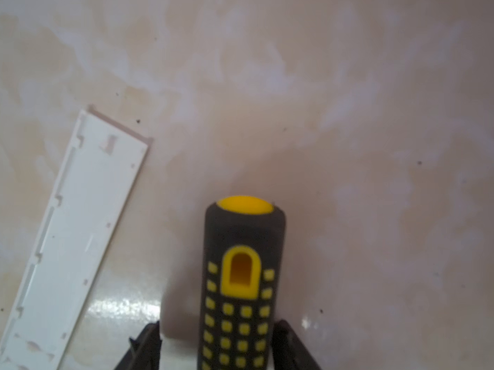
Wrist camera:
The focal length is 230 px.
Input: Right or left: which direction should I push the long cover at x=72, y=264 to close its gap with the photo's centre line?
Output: right
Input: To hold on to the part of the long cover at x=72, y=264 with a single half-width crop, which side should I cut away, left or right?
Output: right
